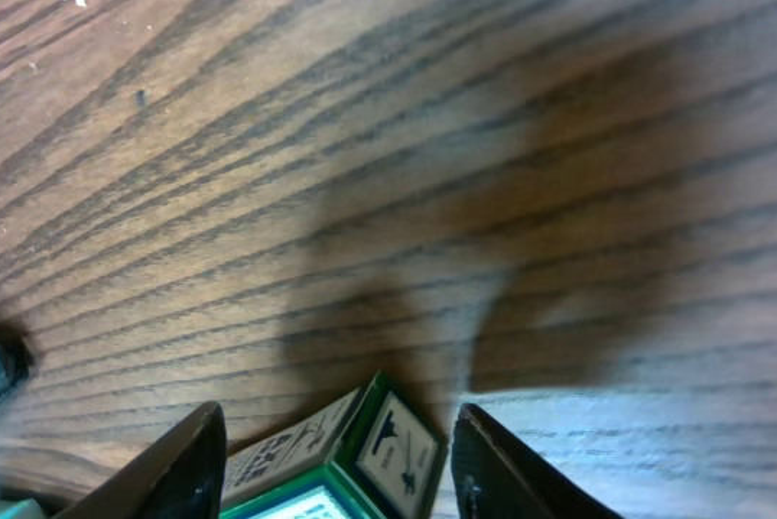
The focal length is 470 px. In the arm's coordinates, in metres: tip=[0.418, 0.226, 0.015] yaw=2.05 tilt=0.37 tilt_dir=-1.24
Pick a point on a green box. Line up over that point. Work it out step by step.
Green box: at (351, 466)
Going straight down, the gripper lands at: (335, 428)
Error right in the image ≈ 0.007 m
Error up in the image ≈ 0.000 m
Image right, in the arm's axes = (cos(yaw), sin(yaw)) = (cos(2.05), sin(2.05)) = (-0.461, 0.887)
Image up, in the arm's axes = (-sin(yaw), cos(yaw)) = (-0.887, -0.461)
Move = error right × image right + error up × image up = 0.007 × (-0.461, 0.887) + 0.000 × (-0.887, -0.461) = (-0.003, 0.006) m
Target = tip + move = (0.418, 0.226) + (-0.003, 0.006) = (0.415, 0.232) m
Distance to move = √((-0.003)² + 0.006²) = 0.007 m
Already lined up (within 0.02 m)? 0.007 < 0.02, so yes
